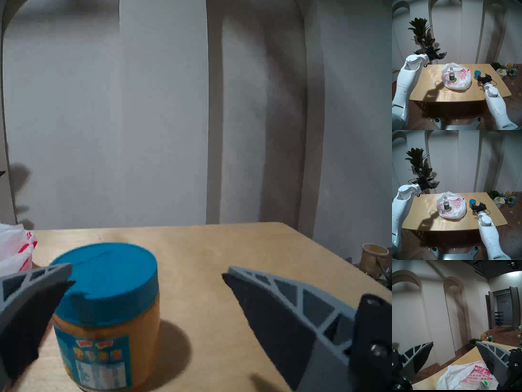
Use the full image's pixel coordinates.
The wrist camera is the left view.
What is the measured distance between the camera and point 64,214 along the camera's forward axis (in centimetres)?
146.3

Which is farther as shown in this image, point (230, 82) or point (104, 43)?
point (230, 82)

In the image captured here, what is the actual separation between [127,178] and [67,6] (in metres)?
1.193

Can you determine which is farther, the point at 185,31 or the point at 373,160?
the point at 373,160

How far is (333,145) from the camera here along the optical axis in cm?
162.1

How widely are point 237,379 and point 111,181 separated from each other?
1.480 metres

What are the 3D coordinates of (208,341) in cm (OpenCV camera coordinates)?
(1.4, 12.7, 19.7)

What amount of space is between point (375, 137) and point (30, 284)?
7.282ft

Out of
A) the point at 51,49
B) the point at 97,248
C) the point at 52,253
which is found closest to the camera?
the point at 97,248

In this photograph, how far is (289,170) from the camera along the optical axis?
1795 mm

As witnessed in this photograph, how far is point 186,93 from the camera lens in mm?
1326

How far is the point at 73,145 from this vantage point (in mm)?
1395

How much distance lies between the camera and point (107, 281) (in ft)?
0.422

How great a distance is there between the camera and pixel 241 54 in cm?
155.5

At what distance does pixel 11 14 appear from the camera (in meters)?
1.118

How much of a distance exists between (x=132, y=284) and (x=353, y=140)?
77.46 inches

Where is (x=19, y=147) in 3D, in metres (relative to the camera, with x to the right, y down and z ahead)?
(-1.138, -0.330, 1.306)

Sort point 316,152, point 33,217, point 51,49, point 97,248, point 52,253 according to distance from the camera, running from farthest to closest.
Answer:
point 316,152 > point 33,217 > point 51,49 > point 52,253 > point 97,248

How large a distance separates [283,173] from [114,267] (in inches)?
70.78

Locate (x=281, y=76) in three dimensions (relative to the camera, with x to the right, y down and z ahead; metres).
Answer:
(0.613, -0.835, 1.649)

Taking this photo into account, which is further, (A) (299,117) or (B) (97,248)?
(A) (299,117)

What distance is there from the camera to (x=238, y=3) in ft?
4.861

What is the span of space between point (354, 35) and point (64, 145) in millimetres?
2197
